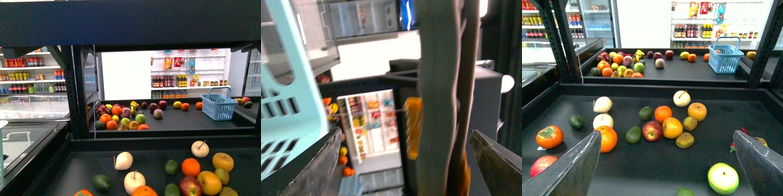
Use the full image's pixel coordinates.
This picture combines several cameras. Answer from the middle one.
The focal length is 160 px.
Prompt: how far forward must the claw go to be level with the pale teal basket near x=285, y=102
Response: It's 0.119m.

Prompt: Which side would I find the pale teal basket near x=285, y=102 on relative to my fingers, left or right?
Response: left

